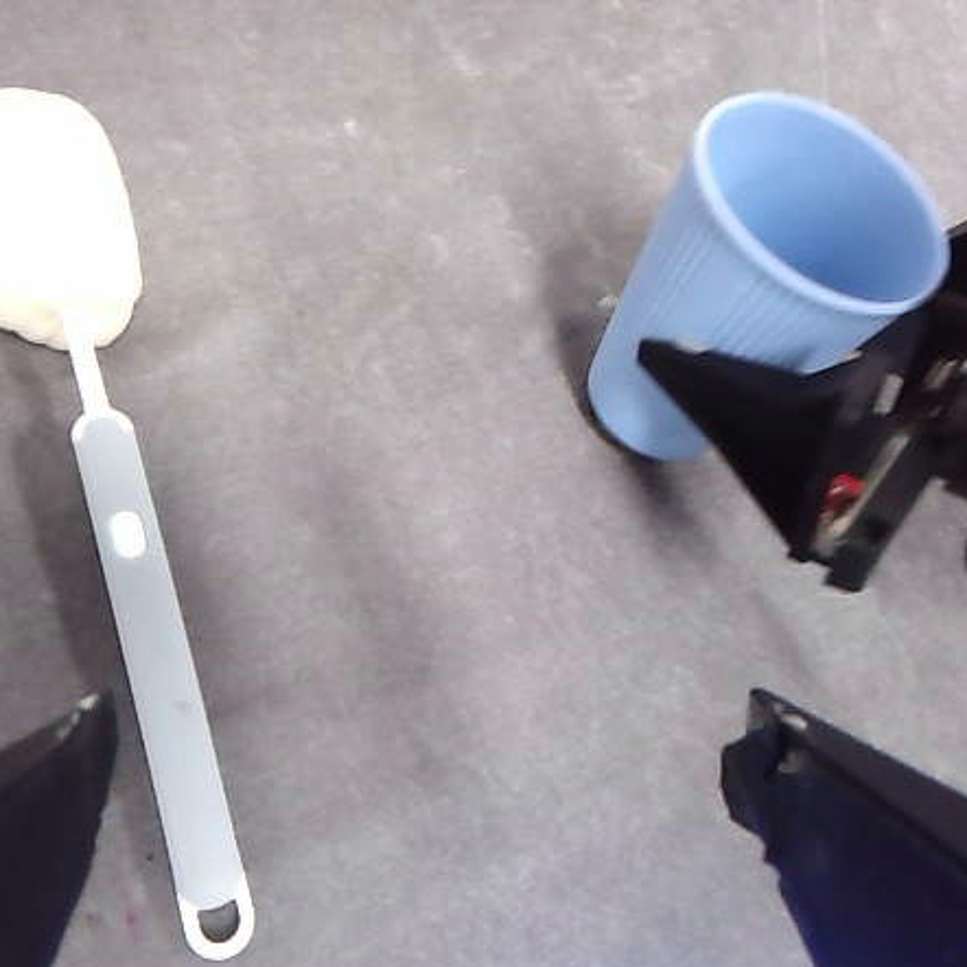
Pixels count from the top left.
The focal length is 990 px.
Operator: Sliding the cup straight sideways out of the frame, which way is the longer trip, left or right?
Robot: Left.
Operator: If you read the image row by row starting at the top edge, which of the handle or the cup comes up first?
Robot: The cup.
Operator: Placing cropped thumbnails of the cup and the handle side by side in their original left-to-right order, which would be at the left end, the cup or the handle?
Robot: The handle.
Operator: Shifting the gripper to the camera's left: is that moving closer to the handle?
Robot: Yes.
